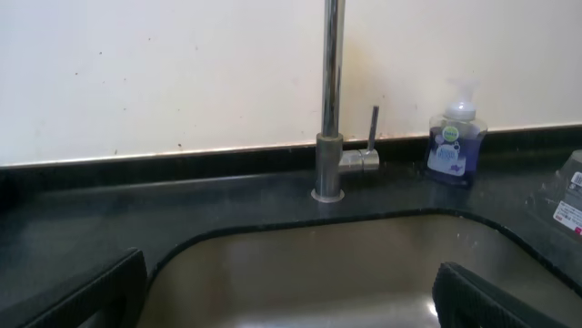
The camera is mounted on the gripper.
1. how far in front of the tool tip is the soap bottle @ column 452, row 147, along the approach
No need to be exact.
The soap bottle @ column 452, row 147 is 28 cm ahead.
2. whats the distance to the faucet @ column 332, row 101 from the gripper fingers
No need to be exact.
That's about 27 cm.
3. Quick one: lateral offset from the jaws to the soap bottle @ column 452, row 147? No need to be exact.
19 cm to the right or so.
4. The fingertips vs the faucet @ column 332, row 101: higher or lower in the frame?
The fingertips are lower in the frame.
